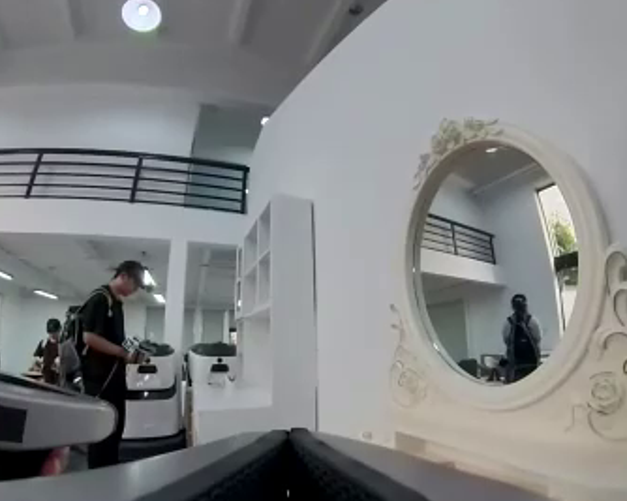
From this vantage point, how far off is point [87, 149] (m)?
3.3 m
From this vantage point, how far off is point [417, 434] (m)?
0.5 m
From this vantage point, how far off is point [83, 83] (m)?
3.5 m
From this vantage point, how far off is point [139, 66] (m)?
3.7 m
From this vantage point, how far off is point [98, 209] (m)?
3.0 m
